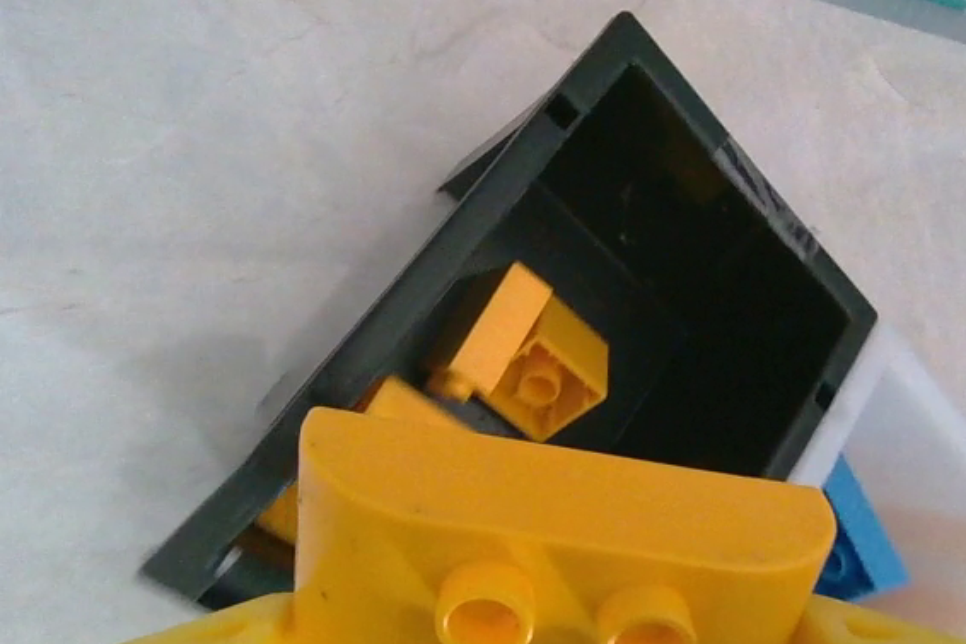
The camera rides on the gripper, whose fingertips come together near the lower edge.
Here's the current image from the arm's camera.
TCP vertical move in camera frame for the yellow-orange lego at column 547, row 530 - Up
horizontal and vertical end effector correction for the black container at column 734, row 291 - Right: 66 mm, up: 0 mm
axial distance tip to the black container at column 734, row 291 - 146 mm
